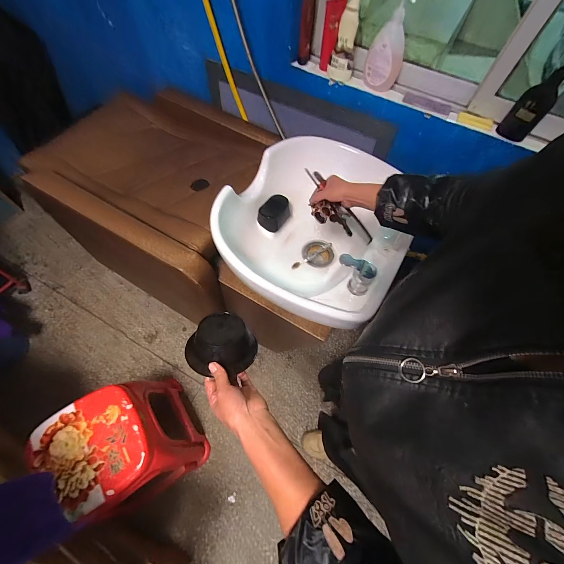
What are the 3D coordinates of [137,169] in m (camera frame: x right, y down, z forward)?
(-0.525, -0.409, 0.973)

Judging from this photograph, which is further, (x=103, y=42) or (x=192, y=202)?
(x=103, y=42)

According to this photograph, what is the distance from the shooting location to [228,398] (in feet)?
1.22

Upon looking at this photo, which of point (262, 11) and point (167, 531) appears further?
point (167, 531)

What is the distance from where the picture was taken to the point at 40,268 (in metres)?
1.47

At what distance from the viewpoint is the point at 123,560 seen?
2.605ft

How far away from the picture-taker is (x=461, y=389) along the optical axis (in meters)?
0.21

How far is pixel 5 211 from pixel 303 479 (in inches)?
85.66

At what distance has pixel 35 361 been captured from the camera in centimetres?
118.0

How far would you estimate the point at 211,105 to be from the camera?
111.0cm

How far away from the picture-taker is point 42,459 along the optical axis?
0.70 m

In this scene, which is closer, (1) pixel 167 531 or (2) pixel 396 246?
(2) pixel 396 246

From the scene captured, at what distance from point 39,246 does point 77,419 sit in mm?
1276

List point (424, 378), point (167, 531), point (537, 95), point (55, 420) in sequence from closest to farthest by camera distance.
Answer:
point (424, 378) < point (537, 95) < point (55, 420) < point (167, 531)

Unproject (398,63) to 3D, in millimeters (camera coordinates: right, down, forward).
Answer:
(334, -630, 773)

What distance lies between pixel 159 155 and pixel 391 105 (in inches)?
31.41

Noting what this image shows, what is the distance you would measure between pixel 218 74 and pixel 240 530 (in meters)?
1.70

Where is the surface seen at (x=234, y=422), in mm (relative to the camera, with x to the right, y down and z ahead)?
(-62, 184, 351)

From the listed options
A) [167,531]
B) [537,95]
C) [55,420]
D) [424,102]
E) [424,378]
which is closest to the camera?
[424,378]

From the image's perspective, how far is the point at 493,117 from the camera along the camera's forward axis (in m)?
0.78

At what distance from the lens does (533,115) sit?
69.4 centimetres

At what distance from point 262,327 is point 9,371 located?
99.8cm

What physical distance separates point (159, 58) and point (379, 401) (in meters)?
1.67
